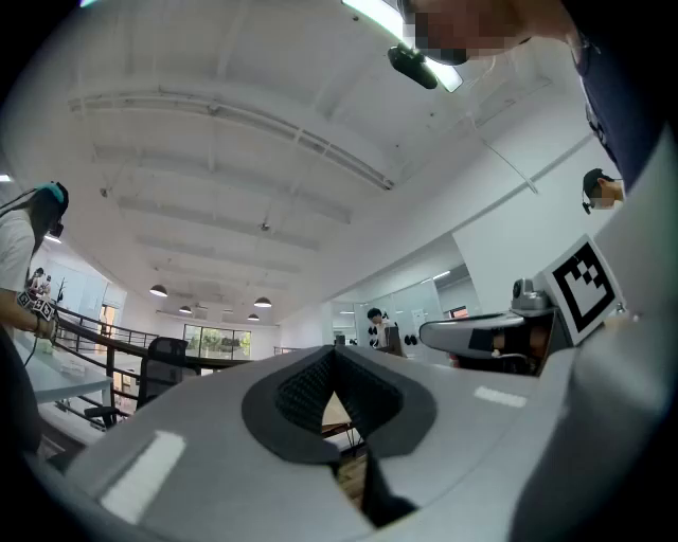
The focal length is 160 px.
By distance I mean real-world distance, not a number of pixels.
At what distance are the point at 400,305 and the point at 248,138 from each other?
16.400ft

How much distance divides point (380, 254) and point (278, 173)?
2.242 meters

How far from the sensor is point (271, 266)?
500.8cm

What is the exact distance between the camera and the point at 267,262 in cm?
496.9

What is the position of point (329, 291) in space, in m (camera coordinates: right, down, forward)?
(-0.140, 0.561, 3.731)

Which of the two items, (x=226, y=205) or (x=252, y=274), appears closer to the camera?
(x=226, y=205)

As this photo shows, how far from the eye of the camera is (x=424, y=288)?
12.438 ft

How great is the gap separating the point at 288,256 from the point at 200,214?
8.783 ft

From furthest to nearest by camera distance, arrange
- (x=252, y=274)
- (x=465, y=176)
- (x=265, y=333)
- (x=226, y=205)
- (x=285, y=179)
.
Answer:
(x=265, y=333) → (x=252, y=274) → (x=226, y=205) → (x=285, y=179) → (x=465, y=176)

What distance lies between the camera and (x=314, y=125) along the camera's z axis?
1.574 meters

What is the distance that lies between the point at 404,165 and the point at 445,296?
249.81 inches

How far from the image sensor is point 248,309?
22.482 ft

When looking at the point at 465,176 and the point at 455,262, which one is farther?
the point at 455,262

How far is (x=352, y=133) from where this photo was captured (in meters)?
1.763

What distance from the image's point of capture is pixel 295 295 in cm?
555.1

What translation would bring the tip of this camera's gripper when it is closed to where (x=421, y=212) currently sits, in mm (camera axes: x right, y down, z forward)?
(1208, -852, 1940)

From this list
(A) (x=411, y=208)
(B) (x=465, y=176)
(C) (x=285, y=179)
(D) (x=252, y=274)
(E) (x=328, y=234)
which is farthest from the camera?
(D) (x=252, y=274)

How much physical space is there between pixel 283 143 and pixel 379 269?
2.481 meters

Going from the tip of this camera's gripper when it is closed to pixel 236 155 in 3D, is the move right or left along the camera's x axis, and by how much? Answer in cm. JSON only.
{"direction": "left", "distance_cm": 156.8}

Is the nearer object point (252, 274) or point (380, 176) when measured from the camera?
point (380, 176)

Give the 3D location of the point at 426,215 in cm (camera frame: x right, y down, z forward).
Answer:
(125.5, -73.2, 197.9)

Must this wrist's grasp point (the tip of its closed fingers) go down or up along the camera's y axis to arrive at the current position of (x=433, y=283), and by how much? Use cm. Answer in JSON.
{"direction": "down", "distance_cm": 32.6}

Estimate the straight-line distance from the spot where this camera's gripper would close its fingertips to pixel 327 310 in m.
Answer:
4.660

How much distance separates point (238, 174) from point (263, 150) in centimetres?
65.7

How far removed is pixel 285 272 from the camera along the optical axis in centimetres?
539.4

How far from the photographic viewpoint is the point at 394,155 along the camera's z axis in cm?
207.6

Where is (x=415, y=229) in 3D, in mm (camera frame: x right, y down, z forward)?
(1141, -556, 2103)
